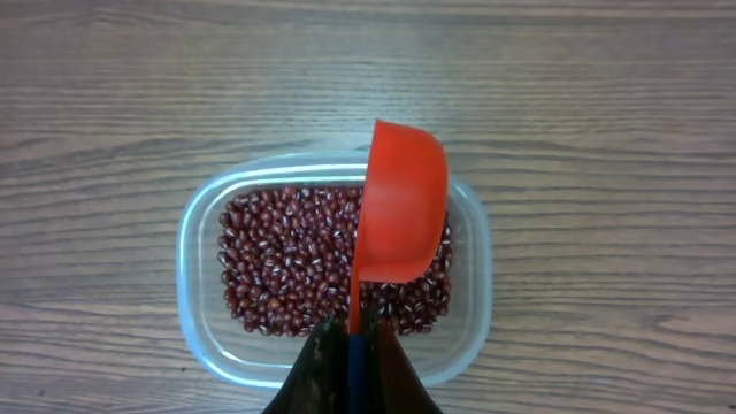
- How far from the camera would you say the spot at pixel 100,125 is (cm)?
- 25.9 cm
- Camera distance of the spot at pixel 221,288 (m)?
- 0.216 m
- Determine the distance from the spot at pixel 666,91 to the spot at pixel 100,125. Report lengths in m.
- 0.388 m
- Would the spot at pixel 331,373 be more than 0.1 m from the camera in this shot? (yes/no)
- No
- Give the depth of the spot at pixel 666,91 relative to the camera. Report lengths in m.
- 0.248 m
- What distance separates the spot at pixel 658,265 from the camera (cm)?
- 25.2 cm
